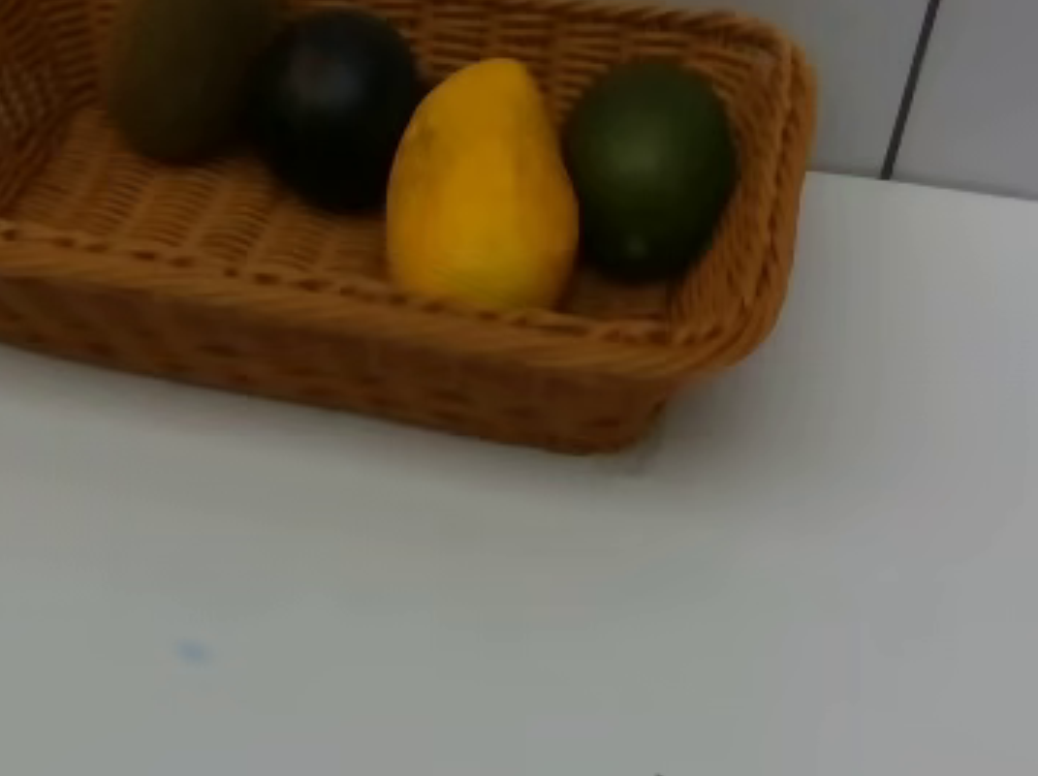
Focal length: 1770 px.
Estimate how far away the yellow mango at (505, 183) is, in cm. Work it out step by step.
Real size ≈ 5.8 cm
Edge pixels: (391, 183), (568, 183)
Size in pixels = 568 - 391 = 177 px
Distance from the camera = focal length * real size / size in pixels = 1770 * 5.8 / 177 = 58.0 cm
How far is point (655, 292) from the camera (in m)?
0.611
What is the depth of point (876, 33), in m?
0.651
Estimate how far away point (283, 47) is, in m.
0.618
